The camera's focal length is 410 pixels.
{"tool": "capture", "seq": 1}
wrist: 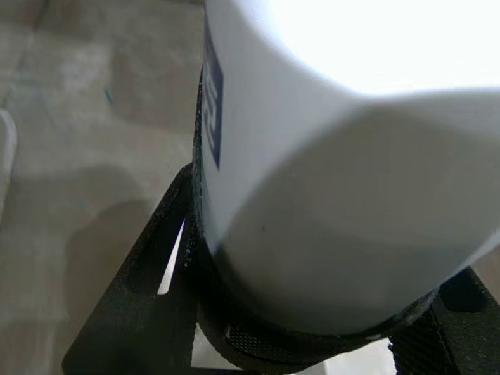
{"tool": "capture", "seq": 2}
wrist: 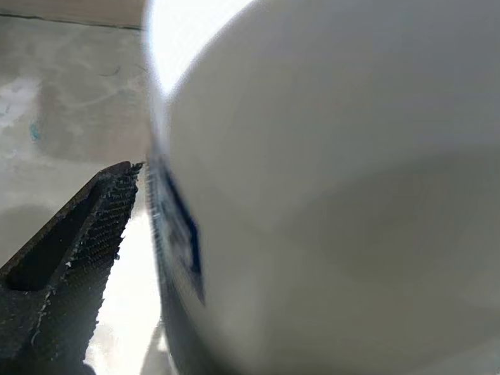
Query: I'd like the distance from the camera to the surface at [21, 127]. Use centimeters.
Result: 30.2 cm
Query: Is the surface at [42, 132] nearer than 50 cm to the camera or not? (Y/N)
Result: Y
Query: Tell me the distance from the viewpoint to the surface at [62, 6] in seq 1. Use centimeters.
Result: 34.8 cm
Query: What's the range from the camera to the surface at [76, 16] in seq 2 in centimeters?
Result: 35.6 cm
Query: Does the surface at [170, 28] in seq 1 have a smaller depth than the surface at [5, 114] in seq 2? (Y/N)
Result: N
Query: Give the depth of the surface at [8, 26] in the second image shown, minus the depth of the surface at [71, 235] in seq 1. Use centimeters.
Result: 8.5 cm
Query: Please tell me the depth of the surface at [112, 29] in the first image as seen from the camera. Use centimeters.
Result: 34.7 cm
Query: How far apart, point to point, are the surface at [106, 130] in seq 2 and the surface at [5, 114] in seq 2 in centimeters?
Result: 7.4 cm
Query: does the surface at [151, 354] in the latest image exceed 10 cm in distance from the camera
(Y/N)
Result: Y
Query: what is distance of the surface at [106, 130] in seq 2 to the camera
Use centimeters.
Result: 31.2 cm
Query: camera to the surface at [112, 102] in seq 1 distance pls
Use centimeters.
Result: 31.5 cm
